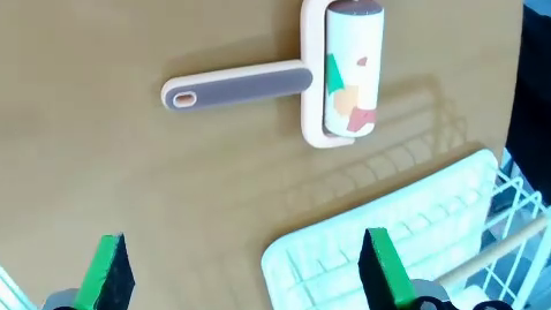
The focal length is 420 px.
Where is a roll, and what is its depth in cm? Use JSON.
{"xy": [353, 19], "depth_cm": 27.6}
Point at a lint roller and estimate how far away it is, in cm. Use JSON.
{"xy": [336, 74], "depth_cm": 30.5}
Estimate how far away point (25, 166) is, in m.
0.306
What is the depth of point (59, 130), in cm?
30.1
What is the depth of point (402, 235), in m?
0.449
